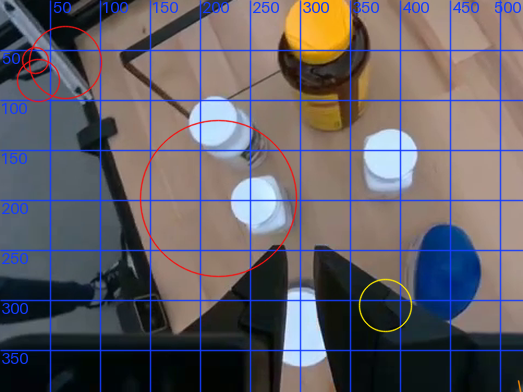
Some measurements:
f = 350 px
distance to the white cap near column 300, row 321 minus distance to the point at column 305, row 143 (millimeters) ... -140
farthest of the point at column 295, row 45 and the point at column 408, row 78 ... point at column 408, row 78
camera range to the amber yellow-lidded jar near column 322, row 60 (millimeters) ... 250
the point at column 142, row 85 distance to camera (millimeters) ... 495
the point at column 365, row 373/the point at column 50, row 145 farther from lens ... point at column 50, row 145
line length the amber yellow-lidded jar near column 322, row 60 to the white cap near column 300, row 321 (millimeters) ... 181
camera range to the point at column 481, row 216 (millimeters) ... 362
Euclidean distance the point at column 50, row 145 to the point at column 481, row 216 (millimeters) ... 1686
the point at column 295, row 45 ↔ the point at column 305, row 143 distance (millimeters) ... 141
